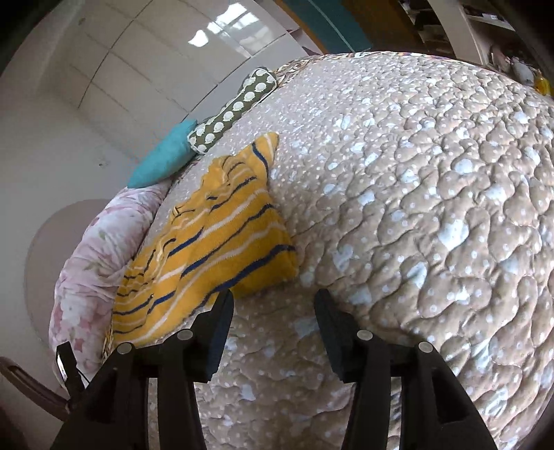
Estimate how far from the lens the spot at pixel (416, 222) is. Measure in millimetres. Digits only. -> 98
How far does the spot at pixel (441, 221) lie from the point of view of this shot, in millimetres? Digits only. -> 87
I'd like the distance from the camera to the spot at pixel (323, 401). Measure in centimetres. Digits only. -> 8.2
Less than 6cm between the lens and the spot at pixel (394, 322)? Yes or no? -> no
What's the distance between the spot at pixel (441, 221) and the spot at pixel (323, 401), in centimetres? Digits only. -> 11.1
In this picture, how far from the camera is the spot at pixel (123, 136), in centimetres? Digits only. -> 179.2
